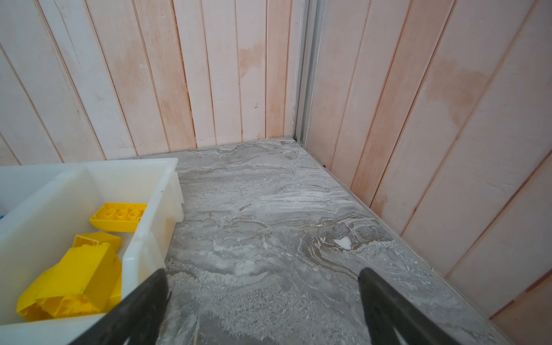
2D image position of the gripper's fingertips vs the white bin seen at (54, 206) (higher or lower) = lower
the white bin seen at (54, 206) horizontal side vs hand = left
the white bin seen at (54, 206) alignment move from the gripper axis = 21.0 cm left; 3.3 cm down
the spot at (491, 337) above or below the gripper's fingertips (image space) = below
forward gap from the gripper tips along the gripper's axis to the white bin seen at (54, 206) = 10.0 cm
